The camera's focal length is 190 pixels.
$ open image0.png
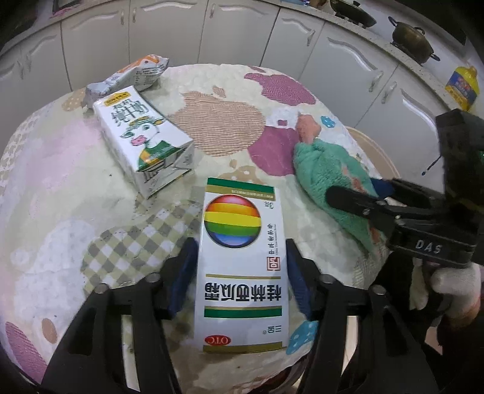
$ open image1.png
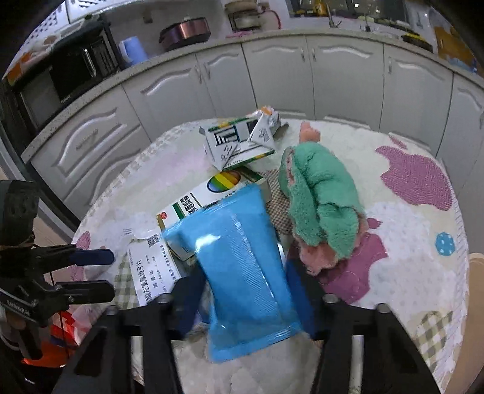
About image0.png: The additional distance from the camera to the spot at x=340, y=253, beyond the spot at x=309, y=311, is 8 centimetres.
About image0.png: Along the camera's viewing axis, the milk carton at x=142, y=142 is 11 centimetres out.
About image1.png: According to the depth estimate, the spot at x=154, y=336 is 5 centimetres from the camera.
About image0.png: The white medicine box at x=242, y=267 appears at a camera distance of 9 centimetres.
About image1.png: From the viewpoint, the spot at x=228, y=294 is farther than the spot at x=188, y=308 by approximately 3 centimetres.
